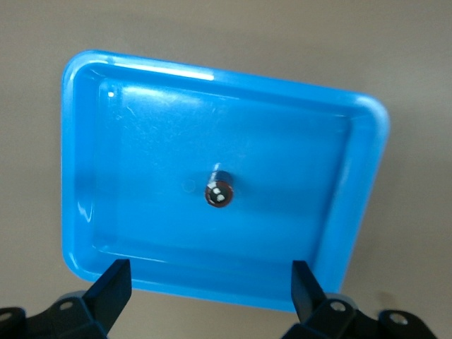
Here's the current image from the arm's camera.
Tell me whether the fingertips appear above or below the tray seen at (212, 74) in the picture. below
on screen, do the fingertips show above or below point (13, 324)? above
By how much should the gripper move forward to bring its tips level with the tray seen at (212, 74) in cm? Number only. 11.5
